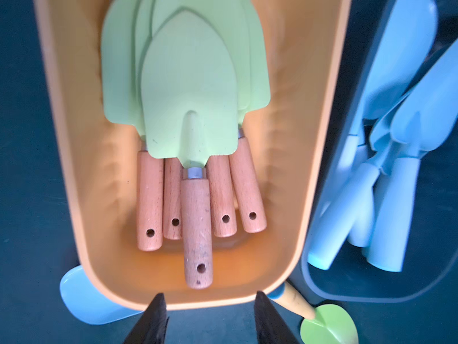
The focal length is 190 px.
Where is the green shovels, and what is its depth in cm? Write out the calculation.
Pixel: (191, 89)
Endpoints: (150, 151), (235, 147)
Apparent size = sqrt((235 - 150)^2 + (151 - 147)^2) = 85 px
True size ≈ 6.9 cm
Depth = focal length * true size / apparent size = 190 * 6.9 / 85 = 15.4 cm
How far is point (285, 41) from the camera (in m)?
0.153
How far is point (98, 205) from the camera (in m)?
0.143
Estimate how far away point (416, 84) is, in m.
0.168
